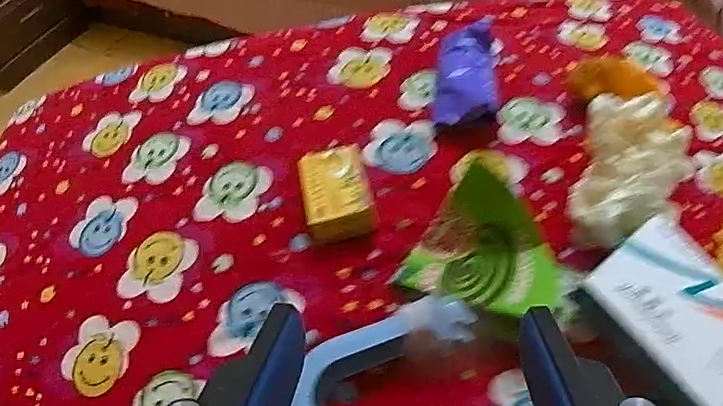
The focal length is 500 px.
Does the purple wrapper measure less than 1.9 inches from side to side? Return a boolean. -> True
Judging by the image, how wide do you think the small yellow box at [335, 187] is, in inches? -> About 1.1 inches.
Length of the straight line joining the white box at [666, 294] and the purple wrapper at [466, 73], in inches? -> About 6.0 inches.
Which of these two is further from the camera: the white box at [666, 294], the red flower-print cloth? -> The red flower-print cloth.
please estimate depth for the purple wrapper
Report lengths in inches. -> About 10.3 inches.
